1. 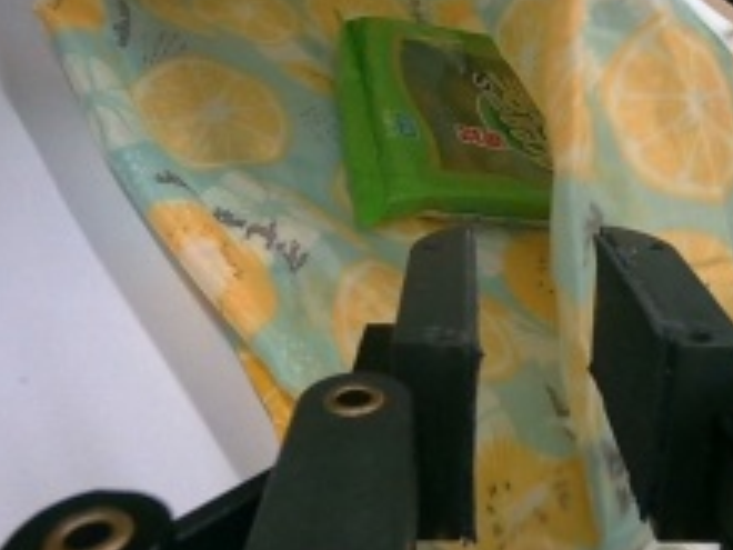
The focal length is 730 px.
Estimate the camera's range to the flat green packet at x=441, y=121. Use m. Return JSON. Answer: {"result_m": 0.250}
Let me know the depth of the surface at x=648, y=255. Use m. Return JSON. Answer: {"result_m": 0.088}
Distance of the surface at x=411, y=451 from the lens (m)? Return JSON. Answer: {"result_m": 0.065}
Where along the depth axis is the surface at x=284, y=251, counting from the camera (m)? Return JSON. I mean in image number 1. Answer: {"result_m": 0.206}
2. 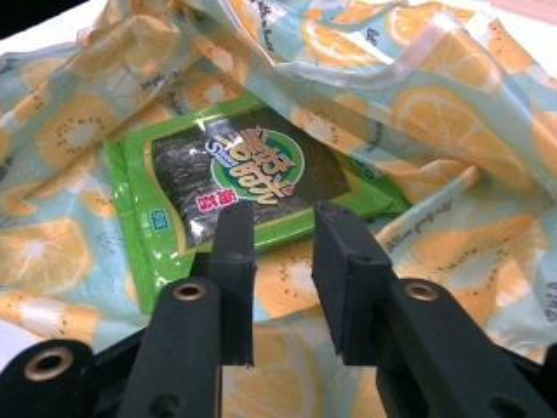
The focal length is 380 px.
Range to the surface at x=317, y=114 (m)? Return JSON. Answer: {"result_m": 0.193}
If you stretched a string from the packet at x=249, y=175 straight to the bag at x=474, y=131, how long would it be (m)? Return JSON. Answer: {"result_m": 0.105}
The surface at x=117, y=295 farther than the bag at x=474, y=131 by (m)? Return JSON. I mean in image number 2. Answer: {"result_m": 0.024}
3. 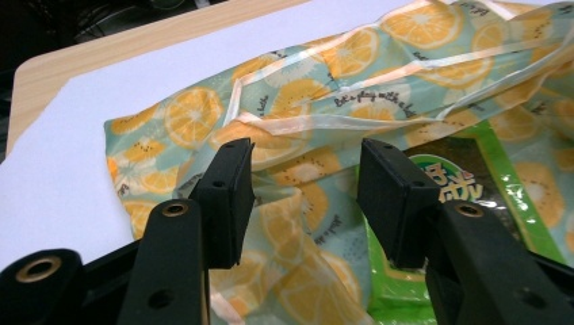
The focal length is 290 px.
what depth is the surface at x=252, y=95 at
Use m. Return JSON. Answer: {"result_m": 0.230}
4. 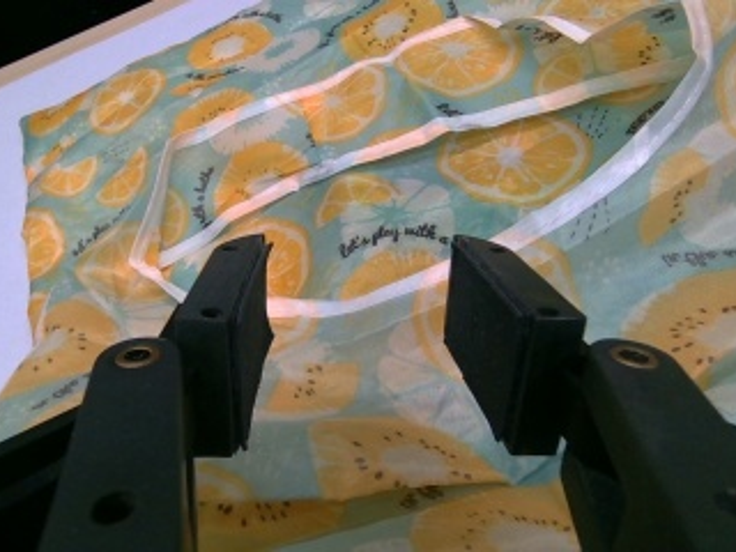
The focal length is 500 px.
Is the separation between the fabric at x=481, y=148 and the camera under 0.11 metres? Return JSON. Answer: {"result": false}
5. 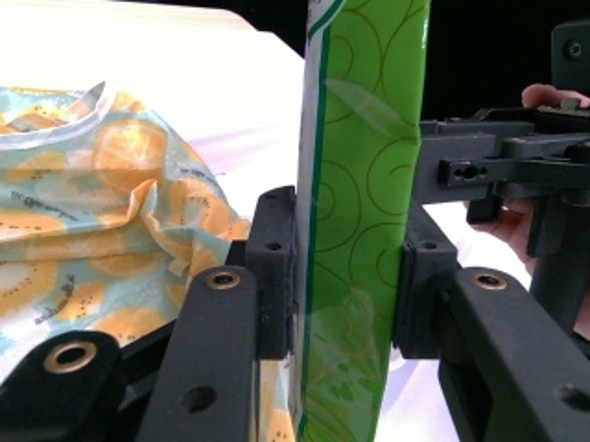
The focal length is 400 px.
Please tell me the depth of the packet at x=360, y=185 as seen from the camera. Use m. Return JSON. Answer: {"result_m": 0.078}
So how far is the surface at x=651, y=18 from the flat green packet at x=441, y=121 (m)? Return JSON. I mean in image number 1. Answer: {"result_m": 0.106}
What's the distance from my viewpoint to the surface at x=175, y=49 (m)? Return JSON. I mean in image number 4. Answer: {"result_m": 0.284}
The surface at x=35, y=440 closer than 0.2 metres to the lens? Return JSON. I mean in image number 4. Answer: {"result": true}
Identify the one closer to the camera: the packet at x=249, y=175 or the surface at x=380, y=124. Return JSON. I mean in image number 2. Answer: {"result": "surface at x=380, y=124"}
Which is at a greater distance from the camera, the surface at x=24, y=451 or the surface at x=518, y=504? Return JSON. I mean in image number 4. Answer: {"result": "surface at x=518, y=504"}
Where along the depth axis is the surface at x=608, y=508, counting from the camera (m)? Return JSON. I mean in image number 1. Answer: {"result_m": 0.146}
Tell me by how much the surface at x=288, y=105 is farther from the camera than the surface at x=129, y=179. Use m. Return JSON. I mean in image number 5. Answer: {"result_m": 0.241}
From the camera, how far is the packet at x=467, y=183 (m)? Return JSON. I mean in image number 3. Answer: {"result_m": 0.193}
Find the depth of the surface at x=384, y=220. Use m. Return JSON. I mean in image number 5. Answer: {"result_m": 0.080}
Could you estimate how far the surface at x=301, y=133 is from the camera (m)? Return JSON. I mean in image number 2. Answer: {"result_m": 0.219}
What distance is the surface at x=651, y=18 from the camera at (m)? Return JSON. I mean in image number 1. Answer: {"result_m": 0.151}
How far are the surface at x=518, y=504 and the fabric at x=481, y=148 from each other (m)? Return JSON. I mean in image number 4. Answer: {"result_m": 0.130}
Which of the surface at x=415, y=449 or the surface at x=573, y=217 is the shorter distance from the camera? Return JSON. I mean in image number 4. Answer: {"result": "surface at x=415, y=449"}
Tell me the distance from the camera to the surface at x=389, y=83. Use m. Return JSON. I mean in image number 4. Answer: {"result_m": 0.217}
